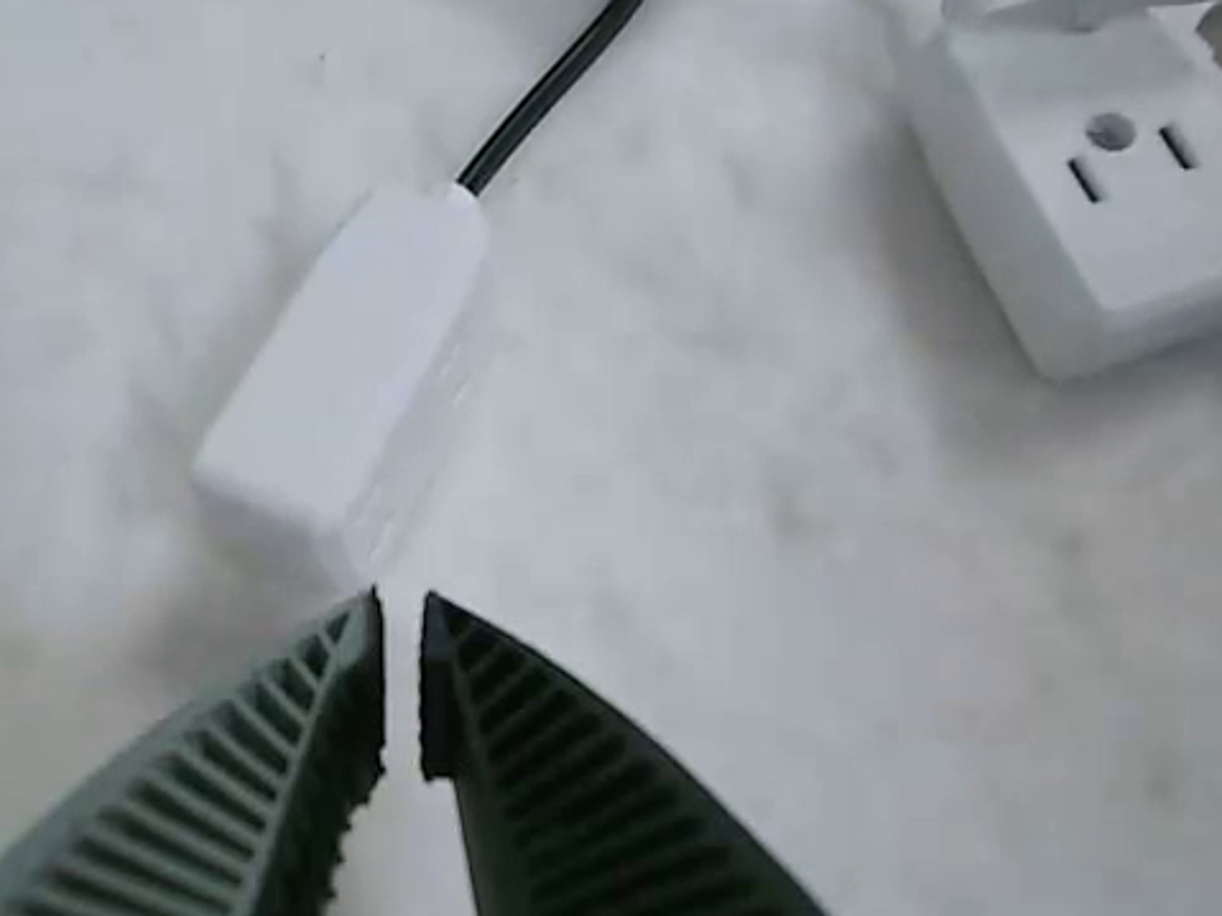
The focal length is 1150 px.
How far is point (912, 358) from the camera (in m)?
0.155
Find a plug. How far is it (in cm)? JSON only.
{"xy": [322, 452], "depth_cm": 13.1}
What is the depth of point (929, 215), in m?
0.162
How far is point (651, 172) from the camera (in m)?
0.170
